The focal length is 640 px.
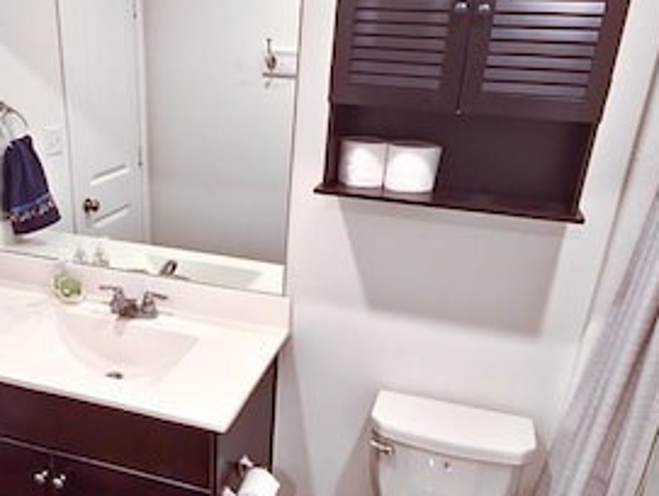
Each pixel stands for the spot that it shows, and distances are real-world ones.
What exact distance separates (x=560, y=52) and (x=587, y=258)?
1.65ft

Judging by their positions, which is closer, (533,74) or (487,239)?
(533,74)

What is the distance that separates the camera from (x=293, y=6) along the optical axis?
1.60 metres

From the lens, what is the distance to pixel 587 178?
5.07 ft

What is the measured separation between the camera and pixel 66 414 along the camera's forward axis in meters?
1.42

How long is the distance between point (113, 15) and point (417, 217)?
965mm

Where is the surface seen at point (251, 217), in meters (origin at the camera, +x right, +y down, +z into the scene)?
(-0.23, -0.07, 1.77)

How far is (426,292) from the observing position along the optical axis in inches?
66.8

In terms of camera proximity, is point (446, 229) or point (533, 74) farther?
point (446, 229)

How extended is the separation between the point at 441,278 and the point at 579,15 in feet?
2.14

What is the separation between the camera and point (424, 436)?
1577mm

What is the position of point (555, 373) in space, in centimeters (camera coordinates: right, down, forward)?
(57, 33, 168)

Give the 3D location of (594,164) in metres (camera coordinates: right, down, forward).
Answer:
(0.58, -0.18, 1.55)

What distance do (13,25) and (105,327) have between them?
2.96 feet

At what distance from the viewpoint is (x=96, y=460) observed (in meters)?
1.45

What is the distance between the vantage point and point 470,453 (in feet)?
5.12

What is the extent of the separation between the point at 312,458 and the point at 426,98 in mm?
1106

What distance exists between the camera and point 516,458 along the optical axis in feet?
5.11

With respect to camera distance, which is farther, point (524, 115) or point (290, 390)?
point (290, 390)

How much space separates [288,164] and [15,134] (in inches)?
34.3

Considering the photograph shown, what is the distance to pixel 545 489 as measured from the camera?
1656 millimetres
